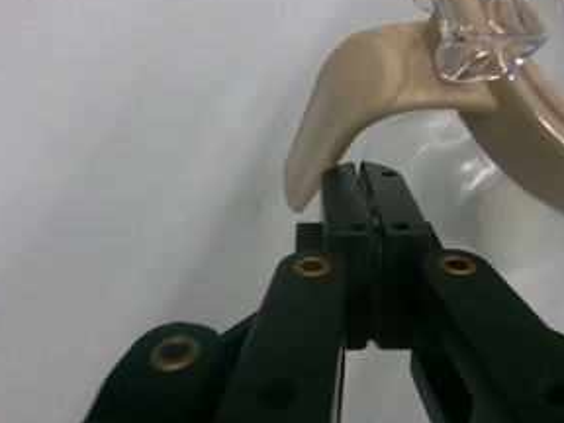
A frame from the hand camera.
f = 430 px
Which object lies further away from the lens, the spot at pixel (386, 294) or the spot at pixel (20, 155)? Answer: the spot at pixel (20, 155)
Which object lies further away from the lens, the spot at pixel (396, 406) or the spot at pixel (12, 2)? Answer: the spot at pixel (12, 2)
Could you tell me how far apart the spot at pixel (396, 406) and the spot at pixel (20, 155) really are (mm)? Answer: ~155mm
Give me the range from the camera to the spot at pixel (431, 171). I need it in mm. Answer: ~172mm
